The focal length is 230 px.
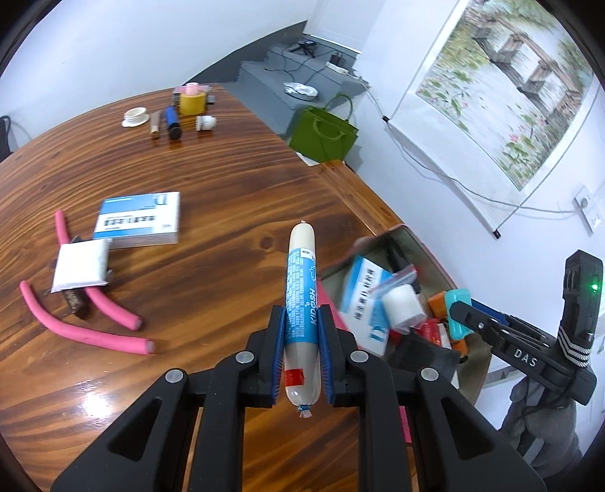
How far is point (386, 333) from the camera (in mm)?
232

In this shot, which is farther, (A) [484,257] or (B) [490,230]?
(A) [484,257]

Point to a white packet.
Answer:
[81,266]

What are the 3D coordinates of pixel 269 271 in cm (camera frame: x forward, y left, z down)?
(26.6, 3.2, 1.9)

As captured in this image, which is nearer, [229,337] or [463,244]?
[229,337]

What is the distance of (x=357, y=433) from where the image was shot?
7.32 inches

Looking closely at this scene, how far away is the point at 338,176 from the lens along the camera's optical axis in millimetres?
959

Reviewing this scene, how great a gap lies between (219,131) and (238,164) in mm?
117

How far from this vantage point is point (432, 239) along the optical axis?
3.447 ft

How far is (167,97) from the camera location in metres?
0.44

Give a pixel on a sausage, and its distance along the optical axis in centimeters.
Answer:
(301, 303), 11.7 centimeters

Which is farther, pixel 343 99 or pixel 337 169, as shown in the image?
pixel 343 99

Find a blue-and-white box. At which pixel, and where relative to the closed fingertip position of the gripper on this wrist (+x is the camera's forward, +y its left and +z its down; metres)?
(137, 220), offset (0.091, 0.186, -0.075)

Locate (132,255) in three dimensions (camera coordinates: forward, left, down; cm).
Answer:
(22.2, 19.3, 0.1)

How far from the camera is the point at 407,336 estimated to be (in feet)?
0.76

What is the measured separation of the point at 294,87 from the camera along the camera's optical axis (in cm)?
104.7

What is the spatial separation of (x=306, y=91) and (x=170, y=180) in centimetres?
112.7

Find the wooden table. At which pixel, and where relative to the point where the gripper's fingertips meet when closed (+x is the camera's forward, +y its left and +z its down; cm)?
(234, 177), offset (20.3, 9.7, -15.2)

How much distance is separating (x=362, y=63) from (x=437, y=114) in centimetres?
61.5

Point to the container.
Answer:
[360, 252]

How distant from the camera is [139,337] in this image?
181 mm

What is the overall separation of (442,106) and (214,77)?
158.6cm
